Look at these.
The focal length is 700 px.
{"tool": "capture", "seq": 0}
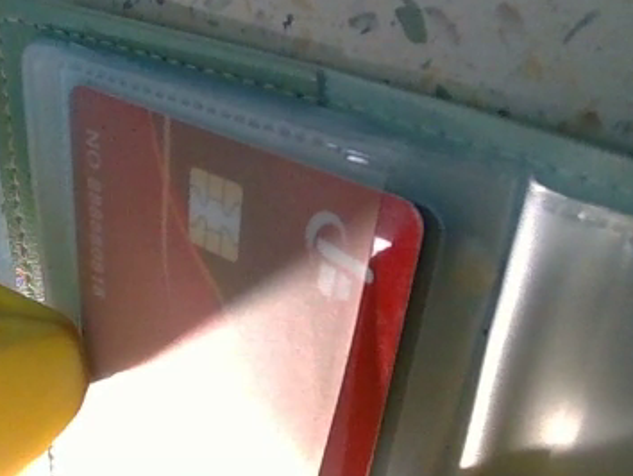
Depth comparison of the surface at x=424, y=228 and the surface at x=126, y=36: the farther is the surface at x=126, y=36.
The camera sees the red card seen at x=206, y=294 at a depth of 10 centimetres.
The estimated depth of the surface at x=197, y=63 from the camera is 9 centimetres.
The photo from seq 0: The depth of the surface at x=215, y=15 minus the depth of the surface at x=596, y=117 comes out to 2 centimetres.
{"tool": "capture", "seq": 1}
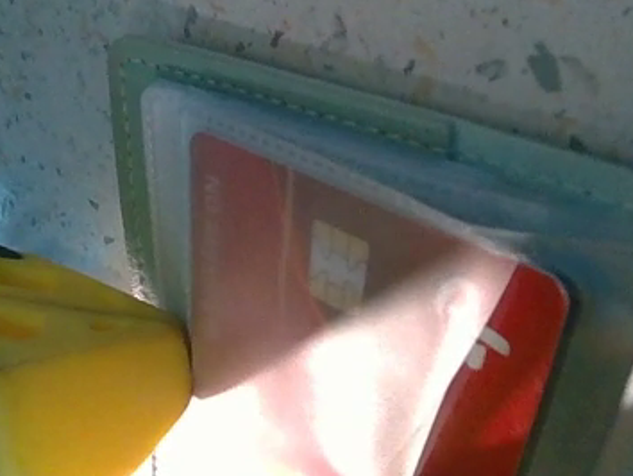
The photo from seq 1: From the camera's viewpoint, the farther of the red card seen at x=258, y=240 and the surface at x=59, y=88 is the surface at x=59, y=88.
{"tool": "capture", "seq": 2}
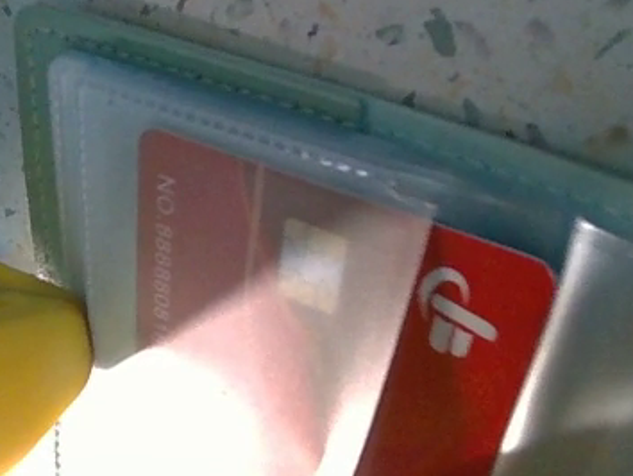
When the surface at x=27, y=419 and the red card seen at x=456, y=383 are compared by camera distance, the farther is the surface at x=27, y=419.
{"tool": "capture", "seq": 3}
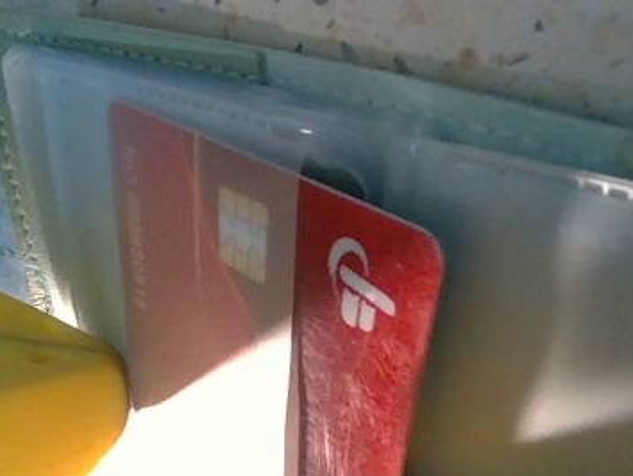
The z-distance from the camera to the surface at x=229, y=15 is 9 centimetres.
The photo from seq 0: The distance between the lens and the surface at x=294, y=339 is 9 centimetres.
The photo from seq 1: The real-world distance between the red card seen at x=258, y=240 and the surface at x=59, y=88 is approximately 6 centimetres.
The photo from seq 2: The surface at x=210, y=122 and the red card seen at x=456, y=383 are 4 centimetres apart.
